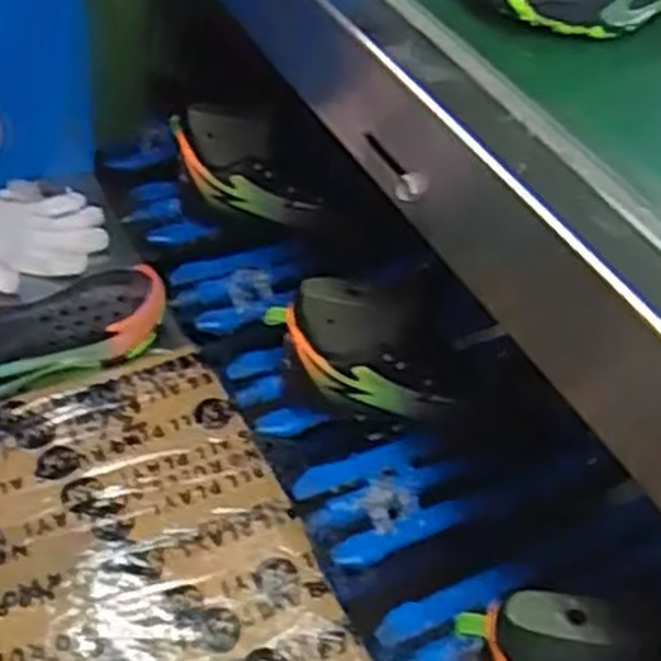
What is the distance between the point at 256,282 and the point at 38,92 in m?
0.313

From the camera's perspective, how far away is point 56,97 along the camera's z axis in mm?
975

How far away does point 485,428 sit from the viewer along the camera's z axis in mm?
804

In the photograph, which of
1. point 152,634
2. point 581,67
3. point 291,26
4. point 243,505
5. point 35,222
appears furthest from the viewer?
point 35,222

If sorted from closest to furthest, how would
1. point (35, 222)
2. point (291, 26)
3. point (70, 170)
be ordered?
point (291, 26)
point (35, 222)
point (70, 170)

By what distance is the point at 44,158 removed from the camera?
40.11 inches

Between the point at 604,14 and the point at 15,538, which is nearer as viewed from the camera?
the point at 604,14

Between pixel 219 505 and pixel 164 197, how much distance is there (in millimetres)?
416

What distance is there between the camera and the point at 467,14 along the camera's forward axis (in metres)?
0.550

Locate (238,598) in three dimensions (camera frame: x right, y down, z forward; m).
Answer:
(-0.068, 0.196, 0.693)

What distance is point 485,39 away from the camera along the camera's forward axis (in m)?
0.546

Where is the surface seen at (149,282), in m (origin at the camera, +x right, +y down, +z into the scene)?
(-0.167, -0.045, 0.848)

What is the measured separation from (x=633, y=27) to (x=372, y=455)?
41.7 cm

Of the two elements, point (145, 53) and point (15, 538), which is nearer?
point (15, 538)

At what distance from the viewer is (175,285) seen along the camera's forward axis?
939 mm

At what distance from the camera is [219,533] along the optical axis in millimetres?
724

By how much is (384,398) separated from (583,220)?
397mm

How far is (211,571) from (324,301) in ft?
0.766

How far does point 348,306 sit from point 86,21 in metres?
0.412

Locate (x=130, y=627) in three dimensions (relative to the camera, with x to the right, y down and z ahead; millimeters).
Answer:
(-144, 211, 673)

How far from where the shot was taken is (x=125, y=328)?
81.0 centimetres

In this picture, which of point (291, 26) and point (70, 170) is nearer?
point (291, 26)

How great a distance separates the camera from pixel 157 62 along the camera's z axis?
3.496ft
